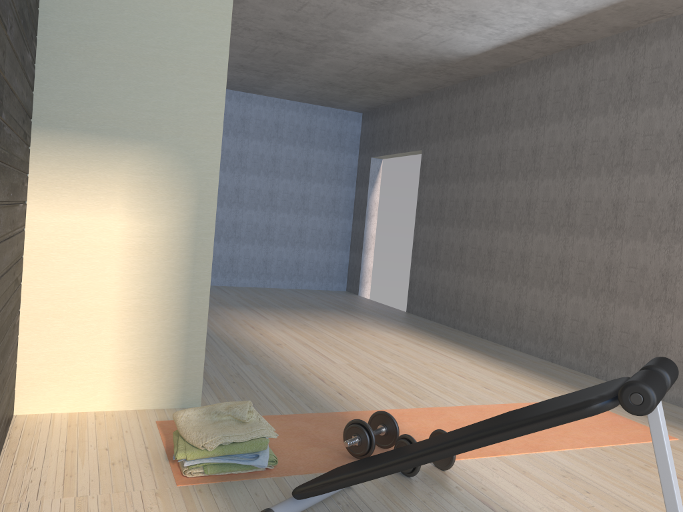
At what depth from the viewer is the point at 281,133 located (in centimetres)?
863

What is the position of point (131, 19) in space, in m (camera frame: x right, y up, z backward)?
(-1.01, 1.14, -2.86)

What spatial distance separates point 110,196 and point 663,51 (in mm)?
3993

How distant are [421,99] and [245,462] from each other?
6050 millimetres

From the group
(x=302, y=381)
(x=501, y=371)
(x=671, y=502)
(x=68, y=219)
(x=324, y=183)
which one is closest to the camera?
(x=671, y=502)

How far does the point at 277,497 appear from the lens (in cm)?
222

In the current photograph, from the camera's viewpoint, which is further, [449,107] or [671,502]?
[449,107]

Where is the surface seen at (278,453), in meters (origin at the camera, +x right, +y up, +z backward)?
(-0.28, -0.88, -2.63)

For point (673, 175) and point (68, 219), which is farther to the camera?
point (673, 175)

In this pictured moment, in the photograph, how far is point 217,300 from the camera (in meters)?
7.05

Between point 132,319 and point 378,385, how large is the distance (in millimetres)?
1697

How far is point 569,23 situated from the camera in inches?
182

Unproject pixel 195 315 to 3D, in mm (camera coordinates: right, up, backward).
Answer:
(-766, -310, -3109)

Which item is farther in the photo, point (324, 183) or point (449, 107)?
point (324, 183)

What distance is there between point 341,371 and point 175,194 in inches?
72.6

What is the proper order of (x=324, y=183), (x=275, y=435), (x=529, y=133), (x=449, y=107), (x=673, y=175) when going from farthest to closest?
(x=324, y=183) > (x=449, y=107) > (x=529, y=133) > (x=673, y=175) > (x=275, y=435)

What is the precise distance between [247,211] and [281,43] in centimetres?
314

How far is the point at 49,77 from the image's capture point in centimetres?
274

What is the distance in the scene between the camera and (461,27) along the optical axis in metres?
4.93

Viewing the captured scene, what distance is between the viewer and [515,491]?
2.47m

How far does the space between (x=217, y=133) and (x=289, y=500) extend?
73.1 inches

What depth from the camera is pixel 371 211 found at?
347 inches

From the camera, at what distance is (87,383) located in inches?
115
